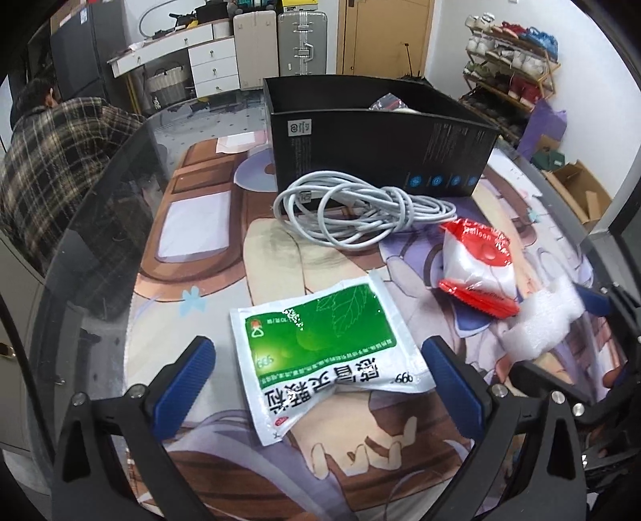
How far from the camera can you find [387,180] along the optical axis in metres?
0.16

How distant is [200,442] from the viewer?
0.09m

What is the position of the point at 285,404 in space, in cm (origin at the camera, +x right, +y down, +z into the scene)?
(-1.4, 5.7, 9.0)

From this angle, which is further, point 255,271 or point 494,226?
point 494,226

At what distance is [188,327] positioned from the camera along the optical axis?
0.12m

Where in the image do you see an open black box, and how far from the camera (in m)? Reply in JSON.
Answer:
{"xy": [381, 132], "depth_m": 0.130}

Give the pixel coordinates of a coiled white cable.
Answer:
(361, 217)

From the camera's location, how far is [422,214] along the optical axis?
146 millimetres

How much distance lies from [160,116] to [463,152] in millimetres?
544

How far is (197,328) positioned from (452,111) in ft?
0.90

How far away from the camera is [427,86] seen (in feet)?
0.64

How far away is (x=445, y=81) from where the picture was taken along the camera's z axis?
1612 millimetres

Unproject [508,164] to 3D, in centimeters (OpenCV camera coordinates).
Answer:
(27.3, -14.6, 25.4)

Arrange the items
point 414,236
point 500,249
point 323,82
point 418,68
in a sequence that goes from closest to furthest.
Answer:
1. point 500,249
2. point 414,236
3. point 323,82
4. point 418,68

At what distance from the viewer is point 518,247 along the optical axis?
0.16 metres

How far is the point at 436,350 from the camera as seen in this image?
3.69 inches

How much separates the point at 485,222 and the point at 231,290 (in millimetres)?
205

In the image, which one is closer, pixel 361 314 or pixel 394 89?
pixel 361 314

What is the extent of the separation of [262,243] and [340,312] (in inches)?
2.71

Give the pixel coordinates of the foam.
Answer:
[541, 321]
